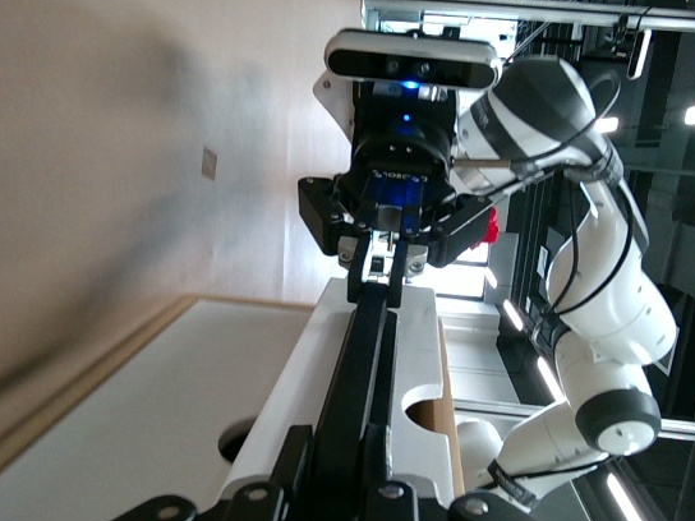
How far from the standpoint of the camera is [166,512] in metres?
0.110

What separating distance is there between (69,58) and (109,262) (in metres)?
0.112

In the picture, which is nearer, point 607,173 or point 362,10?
point 607,173

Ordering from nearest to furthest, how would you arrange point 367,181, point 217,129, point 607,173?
point 367,181 → point 217,129 → point 607,173

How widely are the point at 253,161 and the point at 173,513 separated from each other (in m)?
0.482

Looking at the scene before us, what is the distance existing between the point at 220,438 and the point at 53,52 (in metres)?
0.200

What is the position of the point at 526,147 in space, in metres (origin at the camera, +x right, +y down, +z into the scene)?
(0.183, -0.115, 0.497)

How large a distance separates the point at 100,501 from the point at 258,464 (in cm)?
10.2

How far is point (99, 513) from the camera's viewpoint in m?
0.199

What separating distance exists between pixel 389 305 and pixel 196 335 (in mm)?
161

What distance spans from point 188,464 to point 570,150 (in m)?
0.462

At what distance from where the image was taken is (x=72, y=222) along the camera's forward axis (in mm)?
262

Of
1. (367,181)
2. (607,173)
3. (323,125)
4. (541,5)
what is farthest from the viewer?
(541,5)

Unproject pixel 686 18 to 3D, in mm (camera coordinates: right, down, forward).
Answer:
(894, -639, 1264)

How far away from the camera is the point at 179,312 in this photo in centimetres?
37.6

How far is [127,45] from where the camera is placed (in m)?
0.298

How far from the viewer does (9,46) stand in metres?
0.214

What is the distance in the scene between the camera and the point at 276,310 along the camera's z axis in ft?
1.264

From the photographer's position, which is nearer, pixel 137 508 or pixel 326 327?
pixel 137 508

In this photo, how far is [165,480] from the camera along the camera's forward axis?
217 millimetres

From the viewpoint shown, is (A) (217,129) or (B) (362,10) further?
(B) (362,10)

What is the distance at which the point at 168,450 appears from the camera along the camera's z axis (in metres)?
0.235

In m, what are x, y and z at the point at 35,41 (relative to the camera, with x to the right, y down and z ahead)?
(-0.139, -0.098, 0.227)
